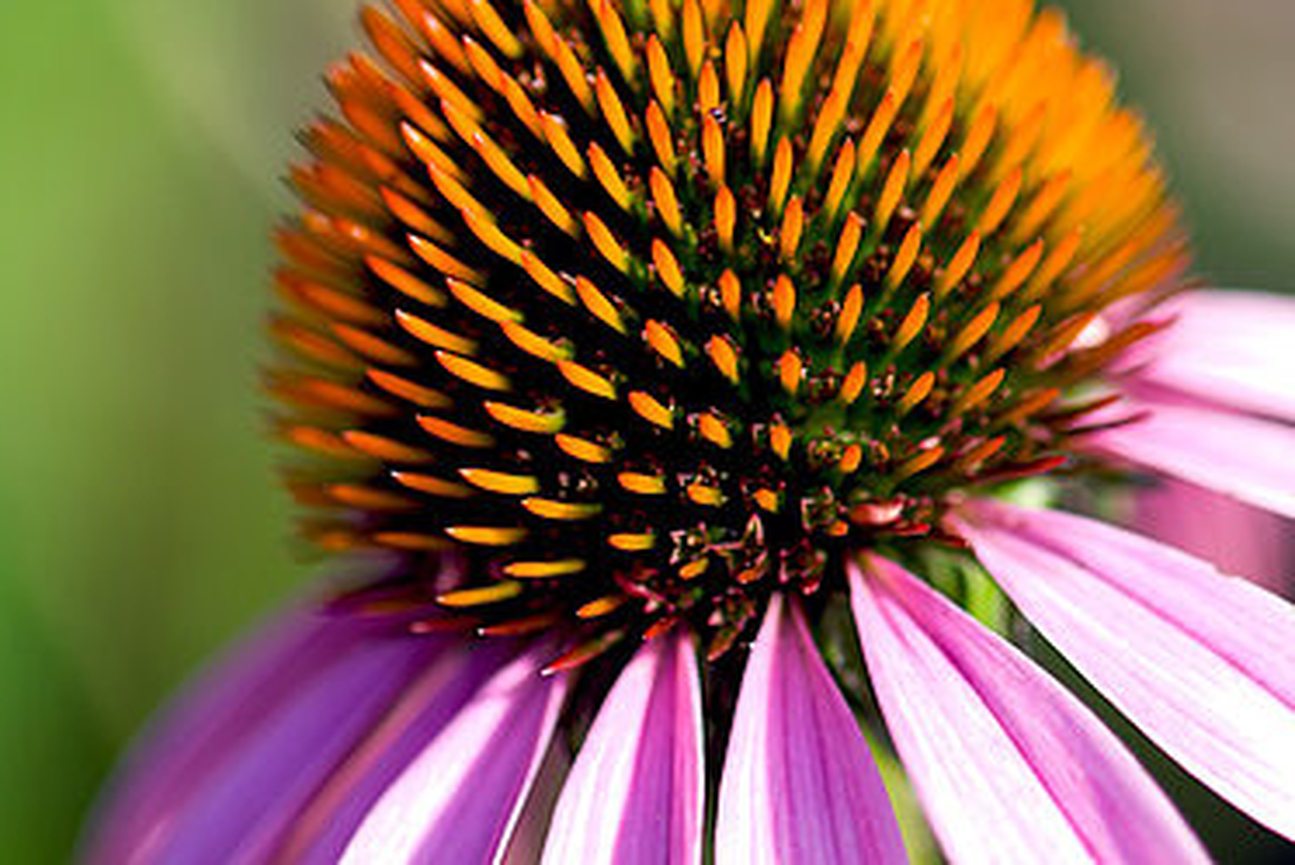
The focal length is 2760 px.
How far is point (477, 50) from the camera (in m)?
0.107
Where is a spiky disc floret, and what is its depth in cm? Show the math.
Pixel: (689, 227)
Edge pixels: (293, 477), (1050, 12)
Apparent span = √((1050 - 293)² + (477 - 12)²) = 888 px
Physical span ≈ 3.5 cm
Depth = focal length × physical span / apparent span = 2760 × 3.5 / 888 = 10.9 cm
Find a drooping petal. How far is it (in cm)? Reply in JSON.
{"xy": [1206, 665], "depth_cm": 9.4}
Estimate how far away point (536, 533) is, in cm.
10.4
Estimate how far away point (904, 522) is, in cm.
10.2
